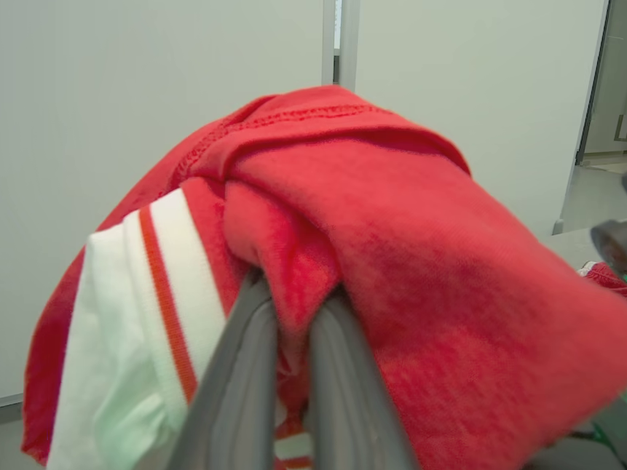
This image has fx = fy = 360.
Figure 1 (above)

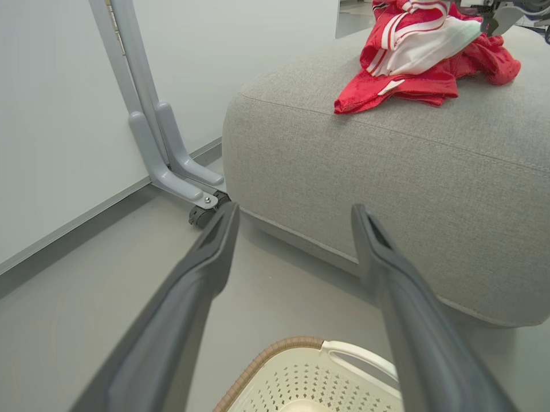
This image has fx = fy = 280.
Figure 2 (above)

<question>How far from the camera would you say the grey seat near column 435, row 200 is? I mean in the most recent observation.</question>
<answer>0.319m</answer>
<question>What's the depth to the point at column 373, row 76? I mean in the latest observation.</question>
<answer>0.363m</answer>
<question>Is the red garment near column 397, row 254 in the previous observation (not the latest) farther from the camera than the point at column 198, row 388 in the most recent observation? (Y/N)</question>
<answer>N</answer>
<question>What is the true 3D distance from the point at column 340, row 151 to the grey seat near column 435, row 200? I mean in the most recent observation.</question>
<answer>0.130m</answer>
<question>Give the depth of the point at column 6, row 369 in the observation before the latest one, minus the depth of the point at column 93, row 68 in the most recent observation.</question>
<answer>0.113m</answer>
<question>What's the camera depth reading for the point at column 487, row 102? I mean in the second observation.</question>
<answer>0.327m</answer>
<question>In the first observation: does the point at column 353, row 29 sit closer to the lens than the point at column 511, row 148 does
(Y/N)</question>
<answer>Y</answer>
